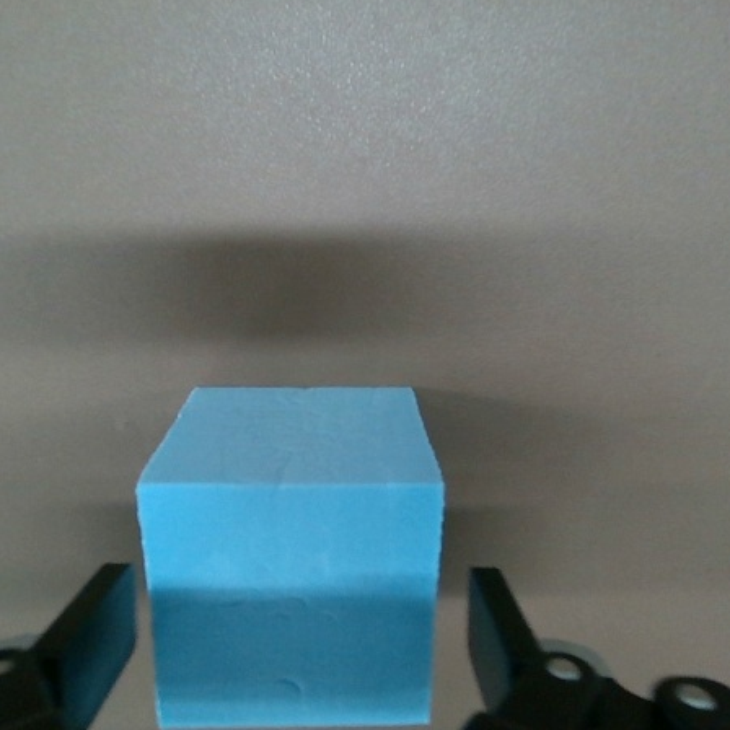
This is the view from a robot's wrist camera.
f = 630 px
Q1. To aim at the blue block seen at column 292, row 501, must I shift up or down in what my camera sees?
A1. up

